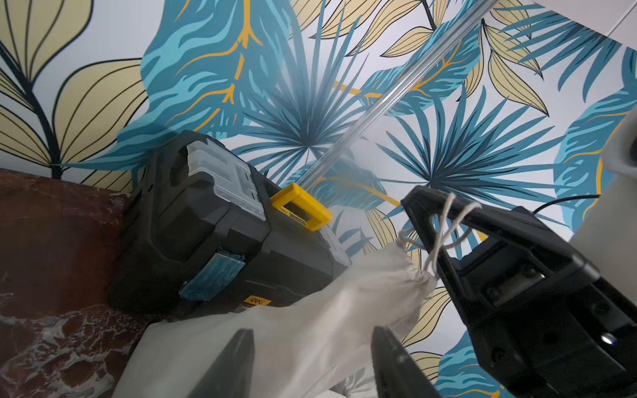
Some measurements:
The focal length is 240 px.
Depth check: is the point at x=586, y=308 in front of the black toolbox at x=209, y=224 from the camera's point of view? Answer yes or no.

yes

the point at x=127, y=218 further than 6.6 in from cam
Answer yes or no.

yes

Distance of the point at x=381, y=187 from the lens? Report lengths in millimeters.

around 727 mm

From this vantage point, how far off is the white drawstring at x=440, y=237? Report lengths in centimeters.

around 14.6 cm

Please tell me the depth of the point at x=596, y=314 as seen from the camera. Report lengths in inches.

around 4.7 in

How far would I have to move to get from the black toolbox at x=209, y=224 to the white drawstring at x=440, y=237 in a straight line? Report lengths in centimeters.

around 21.9 cm

